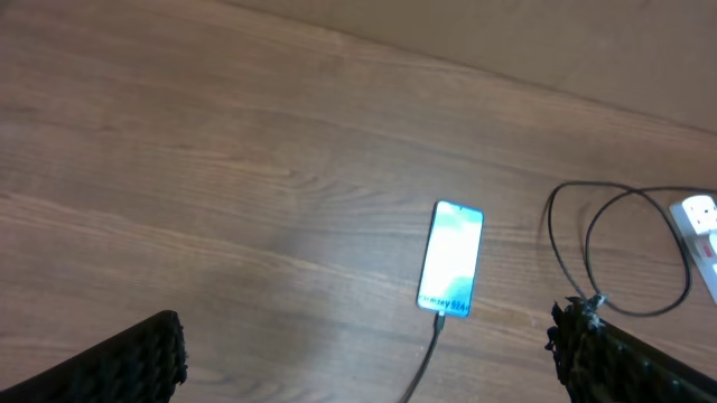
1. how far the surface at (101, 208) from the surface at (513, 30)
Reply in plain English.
Straight-line distance, the surface at (101, 208) to the surface at (513, 30): 0.63 m.
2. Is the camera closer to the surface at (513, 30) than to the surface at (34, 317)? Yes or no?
No
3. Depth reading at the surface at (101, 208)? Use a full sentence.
The z-distance from the camera to the surface at (101, 208) is 0.49 m.
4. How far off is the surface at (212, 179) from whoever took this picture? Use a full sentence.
From the lens, the surface at (212, 179) is about 0.51 m away.
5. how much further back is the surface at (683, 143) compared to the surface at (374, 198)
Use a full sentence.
The depth of the surface at (683, 143) exceeds that of the surface at (374, 198) by 0.10 m.
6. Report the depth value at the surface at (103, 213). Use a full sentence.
The camera sees the surface at (103, 213) at a depth of 0.48 m.
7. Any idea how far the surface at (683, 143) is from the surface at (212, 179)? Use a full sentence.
The 3D distance between the surface at (683, 143) and the surface at (212, 179) comes to 0.80 m.
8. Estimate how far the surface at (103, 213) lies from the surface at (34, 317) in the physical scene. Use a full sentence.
The estimated distance from the surface at (103, 213) to the surface at (34, 317) is 0.14 m.
